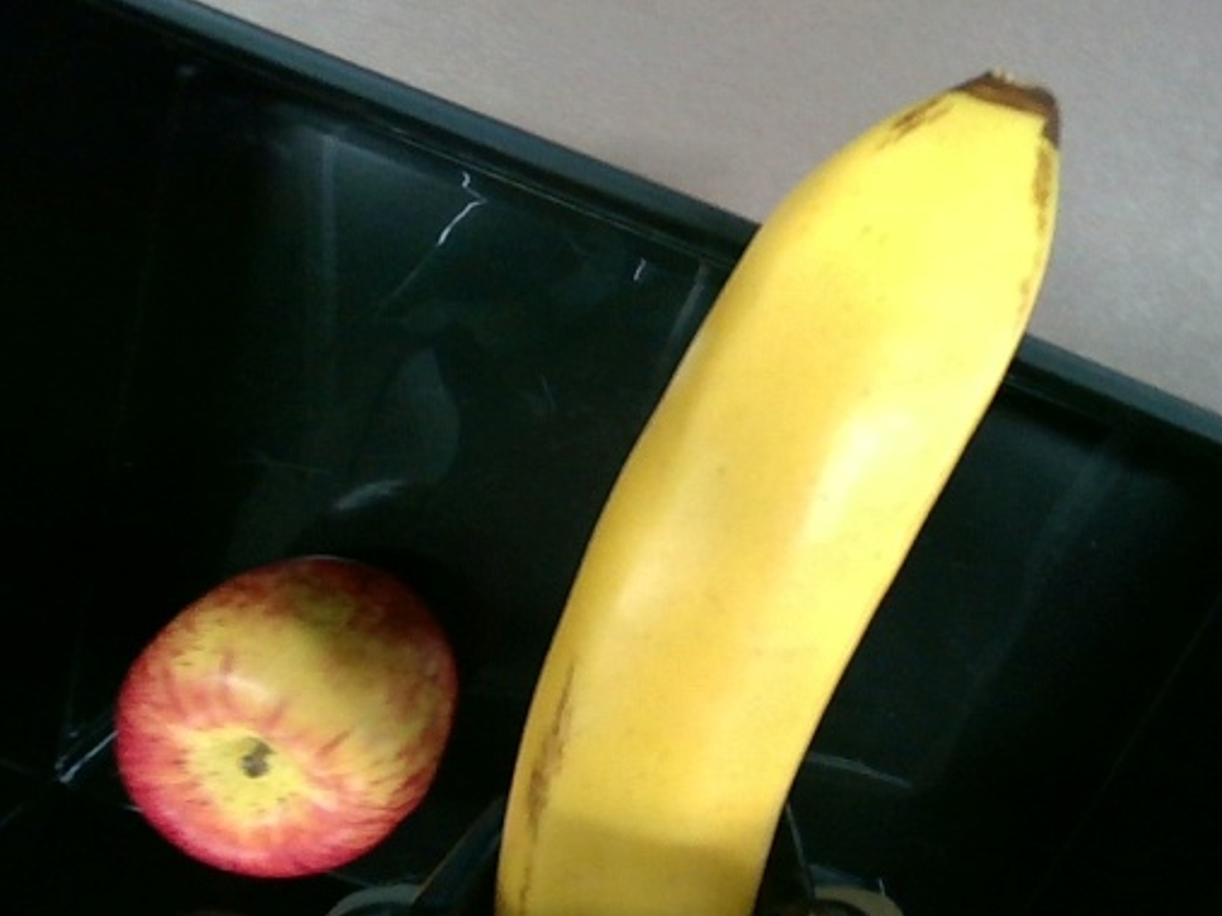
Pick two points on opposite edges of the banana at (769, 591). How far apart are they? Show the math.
True size ≈ 3.6 cm
Edge pixels: (599, 523), (863, 629)
Size in pixels = √((863 − 599)² + (629 − 523)²) = 284 px
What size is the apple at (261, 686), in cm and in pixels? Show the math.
True size ≈ 6.8 cm
Edge pixels: (185, 610), (398, 824)
Size in pixels = √((398 − 185)² + (824 − 610)²) = 302 px
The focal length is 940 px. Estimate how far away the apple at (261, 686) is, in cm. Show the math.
Distance from the camera = focal length × true size ÷ size in pixels = 940 × 6.8 ÷ 302 = 21.2 cm
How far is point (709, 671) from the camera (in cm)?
11.2
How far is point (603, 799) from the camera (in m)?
0.116
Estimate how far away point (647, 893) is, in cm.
11.8
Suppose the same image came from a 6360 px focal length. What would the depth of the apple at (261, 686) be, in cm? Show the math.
Distance from the camera = focal length × true size ÷ size in pixels = 6360 × 6.8 ÷ 302 = 143.2 cm
